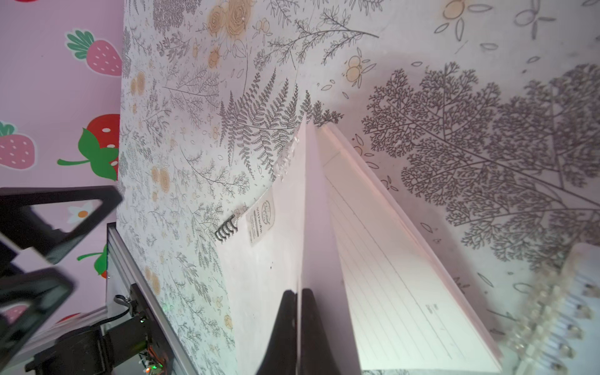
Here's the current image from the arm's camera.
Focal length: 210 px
Operator: Guess how far point (343, 179) is from the lens. Use cm. Leave out the unit.
Robot: 16.1
Operator: What distance is point (141, 202) from the camera at in cm? Leave out the unit.
Robot: 43.1
Operator: What's the range from the camera to point (161, 237) in cm? Leave out the unit.
Robot: 38.3
